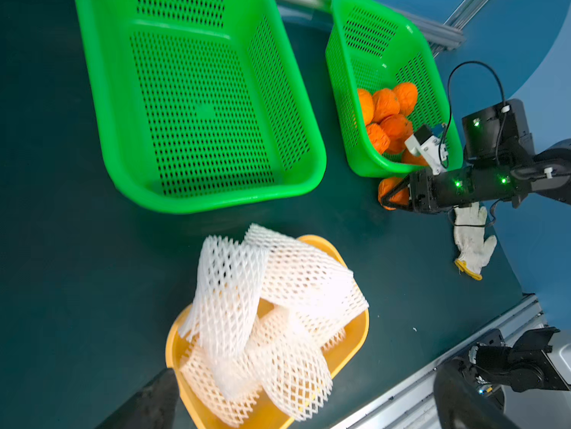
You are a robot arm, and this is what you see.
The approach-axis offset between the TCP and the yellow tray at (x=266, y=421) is 9.7cm.
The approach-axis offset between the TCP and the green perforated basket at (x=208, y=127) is 35.3cm.
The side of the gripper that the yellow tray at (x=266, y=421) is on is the left.
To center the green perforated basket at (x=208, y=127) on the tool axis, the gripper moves 15.2cm left and 3.2cm up.
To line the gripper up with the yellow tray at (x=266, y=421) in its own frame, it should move 4.4cm left and 22.1cm down.
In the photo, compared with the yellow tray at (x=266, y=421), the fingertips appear higher.
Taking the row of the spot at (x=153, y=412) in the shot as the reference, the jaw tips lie above it.
